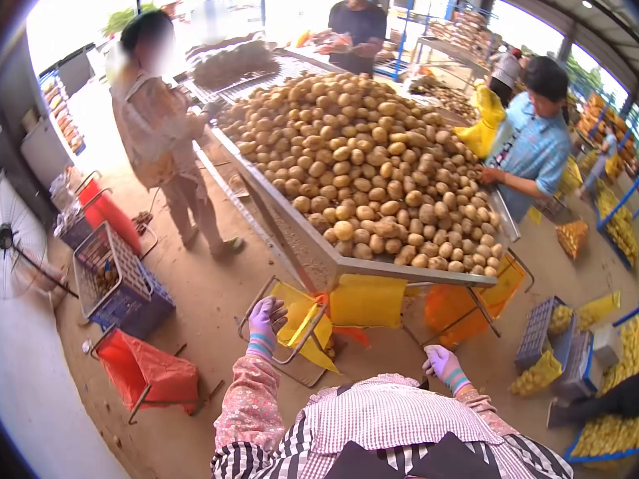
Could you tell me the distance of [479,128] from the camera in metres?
0.839

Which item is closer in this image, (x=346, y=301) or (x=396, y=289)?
(x=396, y=289)

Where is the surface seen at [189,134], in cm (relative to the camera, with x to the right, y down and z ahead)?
(-54.8, -43.8, 86.0)

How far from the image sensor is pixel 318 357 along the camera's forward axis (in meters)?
0.824

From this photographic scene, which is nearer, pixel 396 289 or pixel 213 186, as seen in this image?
pixel 396 289

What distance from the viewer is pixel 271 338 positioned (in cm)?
52.3

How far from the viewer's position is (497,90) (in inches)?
90.53

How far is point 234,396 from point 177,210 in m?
1.255

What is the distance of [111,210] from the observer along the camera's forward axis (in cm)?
110.6

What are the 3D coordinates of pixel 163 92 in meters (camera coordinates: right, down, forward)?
(-0.575, -0.533, 0.642)

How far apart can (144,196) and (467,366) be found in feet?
9.580

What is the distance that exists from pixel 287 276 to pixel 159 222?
1160 mm

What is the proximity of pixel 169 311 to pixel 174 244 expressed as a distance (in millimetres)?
532

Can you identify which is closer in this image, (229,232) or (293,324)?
(293,324)

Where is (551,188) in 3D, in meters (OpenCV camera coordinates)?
(0.958, -0.217, 0.660)

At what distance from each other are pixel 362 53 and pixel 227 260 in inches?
65.76

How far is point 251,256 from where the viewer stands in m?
1.601

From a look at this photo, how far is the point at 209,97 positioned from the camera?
1.261 m

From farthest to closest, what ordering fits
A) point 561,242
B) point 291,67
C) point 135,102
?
point 561,242 → point 291,67 → point 135,102

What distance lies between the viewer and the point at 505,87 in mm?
2144

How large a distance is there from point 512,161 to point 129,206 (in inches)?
107.65

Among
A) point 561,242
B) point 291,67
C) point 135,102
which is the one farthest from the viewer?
point 561,242

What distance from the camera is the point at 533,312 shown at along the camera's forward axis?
4.261 ft
